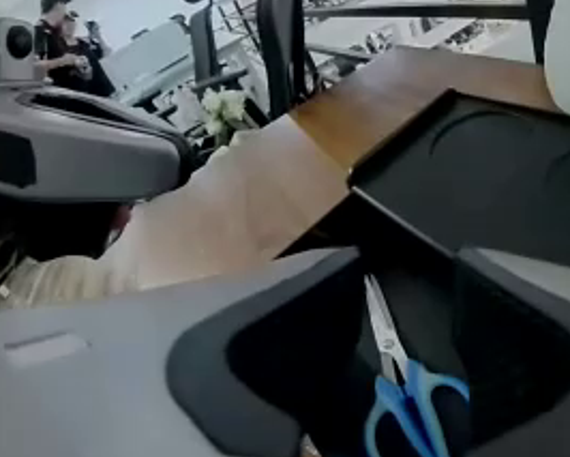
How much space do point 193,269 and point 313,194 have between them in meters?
0.172

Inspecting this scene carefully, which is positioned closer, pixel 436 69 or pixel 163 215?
pixel 436 69

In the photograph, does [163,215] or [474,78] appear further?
[163,215]

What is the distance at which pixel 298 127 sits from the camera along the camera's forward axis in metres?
0.542

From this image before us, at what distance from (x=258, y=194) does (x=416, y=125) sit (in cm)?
26.3

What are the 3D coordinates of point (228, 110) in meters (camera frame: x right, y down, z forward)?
(-0.216, -0.396, 1.151)

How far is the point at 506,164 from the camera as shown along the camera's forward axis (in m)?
0.187

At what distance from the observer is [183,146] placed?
14.4 cm

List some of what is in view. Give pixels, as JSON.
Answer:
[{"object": "scissors", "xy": [410, 402]}]

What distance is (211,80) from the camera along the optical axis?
1.223m

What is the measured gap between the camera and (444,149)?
9.02 inches

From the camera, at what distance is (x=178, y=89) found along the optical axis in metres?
1.867

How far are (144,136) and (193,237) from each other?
1.169 feet

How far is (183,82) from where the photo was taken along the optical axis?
1.887m

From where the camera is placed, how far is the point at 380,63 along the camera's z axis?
0.563 m

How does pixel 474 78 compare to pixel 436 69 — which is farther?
pixel 436 69

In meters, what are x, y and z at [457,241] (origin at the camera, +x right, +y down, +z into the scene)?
(0.098, 0.013, 0.180)

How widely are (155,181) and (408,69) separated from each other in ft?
1.663
